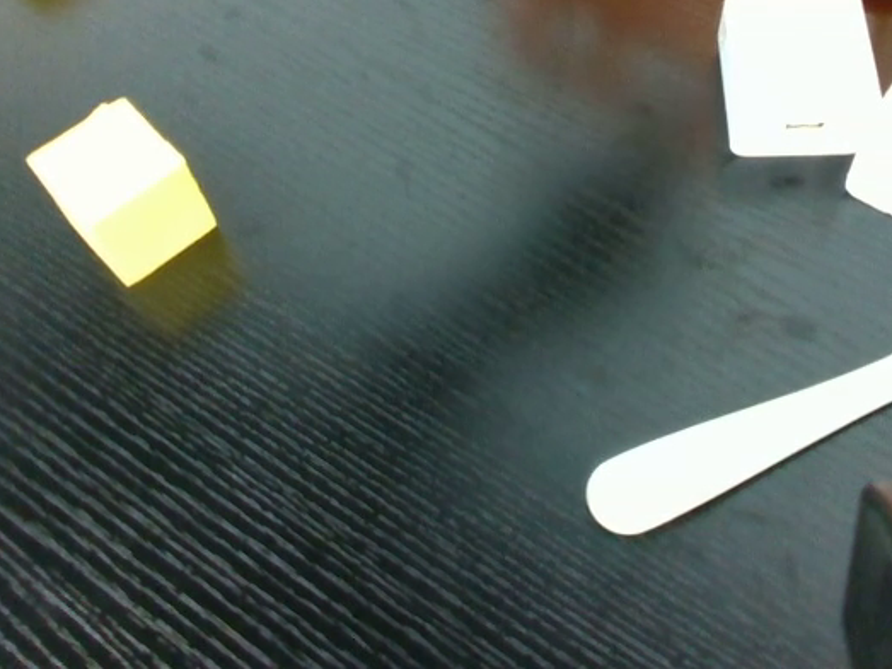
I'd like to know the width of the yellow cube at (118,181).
Approximately 38mm
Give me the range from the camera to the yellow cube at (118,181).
Approximately 317mm
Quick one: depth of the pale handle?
Approximately 296mm
